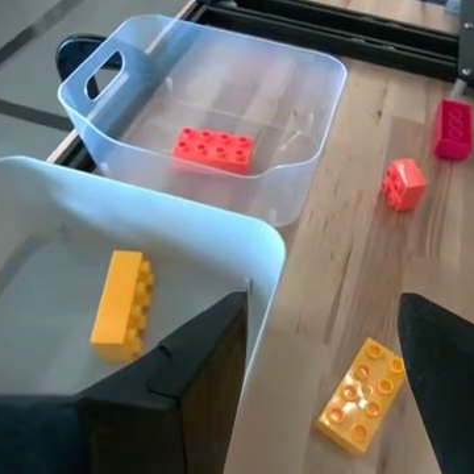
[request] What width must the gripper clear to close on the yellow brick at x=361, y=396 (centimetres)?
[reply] ~3.2 centimetres.
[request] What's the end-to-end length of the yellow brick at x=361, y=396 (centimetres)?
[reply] ~6.5 centimetres.
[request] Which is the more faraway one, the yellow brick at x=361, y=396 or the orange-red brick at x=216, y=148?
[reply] The orange-red brick.
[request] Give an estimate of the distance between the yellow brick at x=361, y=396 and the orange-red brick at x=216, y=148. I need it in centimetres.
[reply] ~22.2 centimetres.
